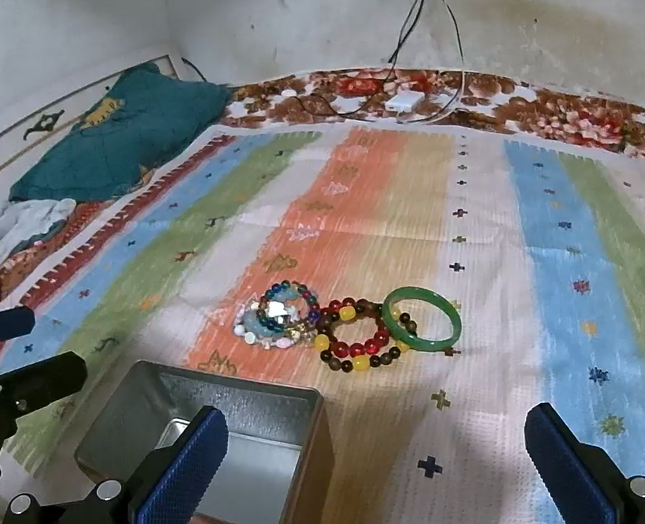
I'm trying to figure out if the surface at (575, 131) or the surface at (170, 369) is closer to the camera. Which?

the surface at (170, 369)

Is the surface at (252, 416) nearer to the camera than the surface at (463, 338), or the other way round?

the surface at (252, 416)

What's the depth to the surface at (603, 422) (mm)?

203 mm

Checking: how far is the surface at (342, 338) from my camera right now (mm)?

323 mm

